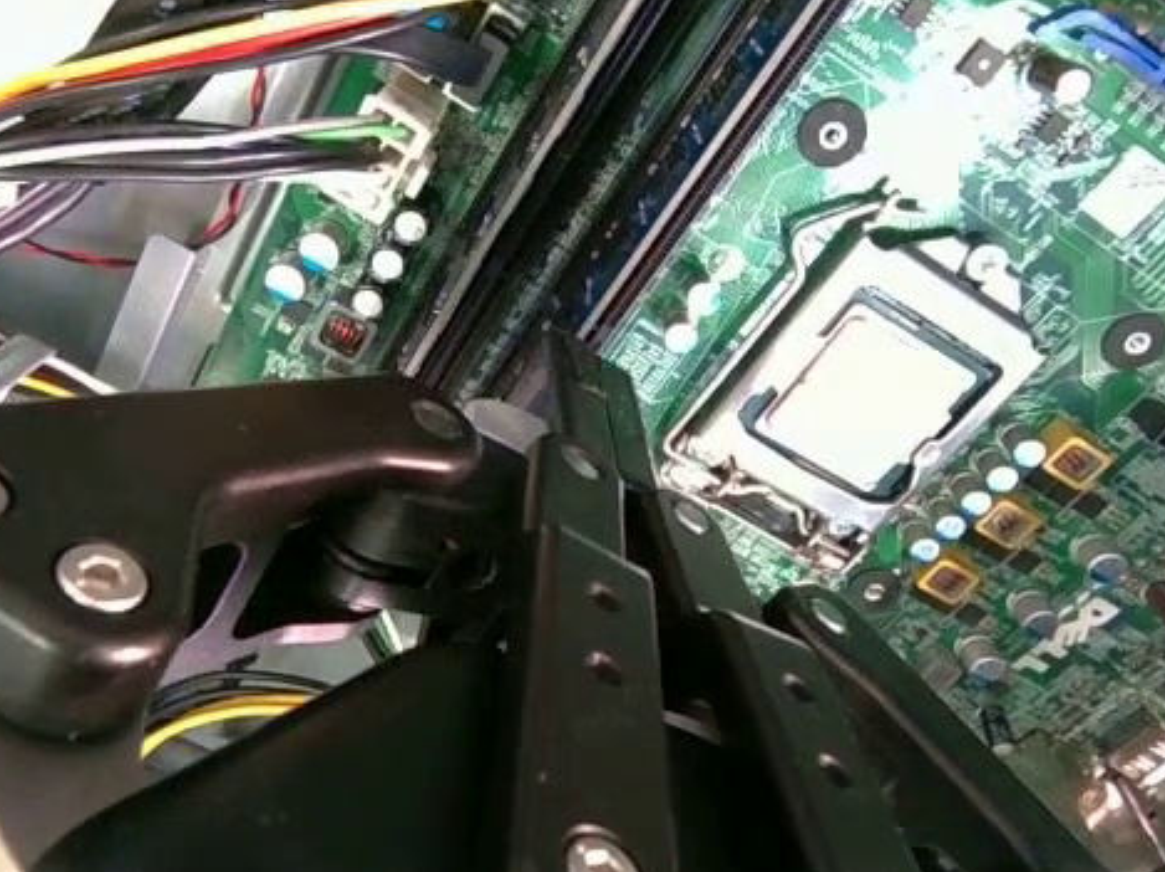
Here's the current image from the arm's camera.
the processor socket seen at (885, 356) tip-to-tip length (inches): 2.8
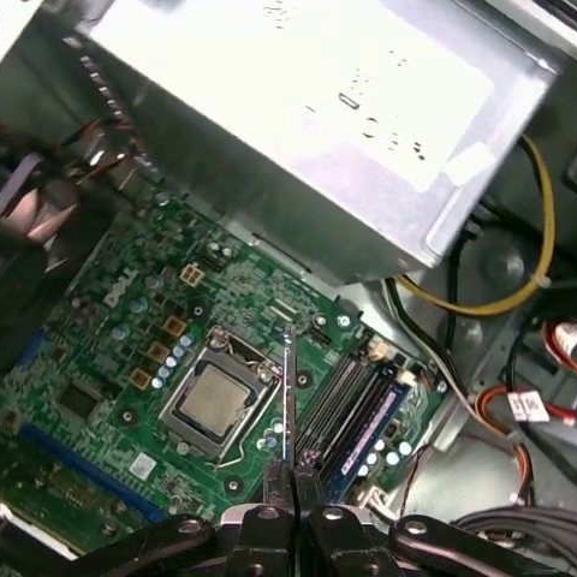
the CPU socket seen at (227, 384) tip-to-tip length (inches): 2.6
